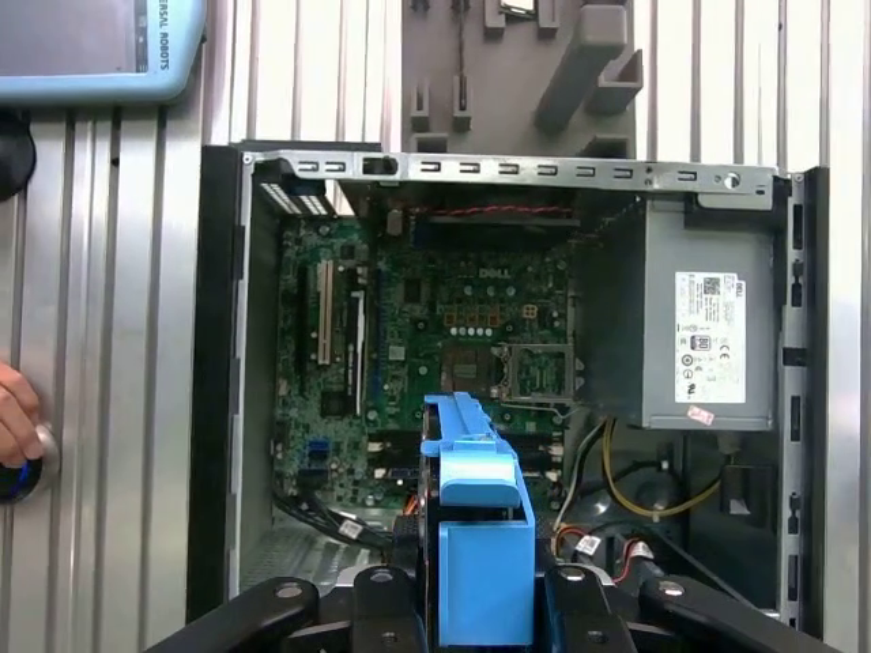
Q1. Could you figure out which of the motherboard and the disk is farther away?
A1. the motherboard

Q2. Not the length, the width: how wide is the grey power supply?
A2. roughly 142 mm

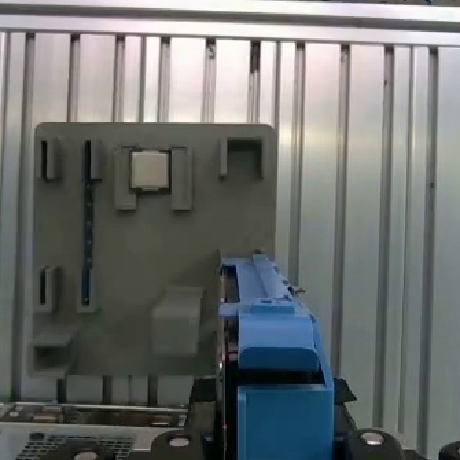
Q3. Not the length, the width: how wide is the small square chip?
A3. roughly 32 mm

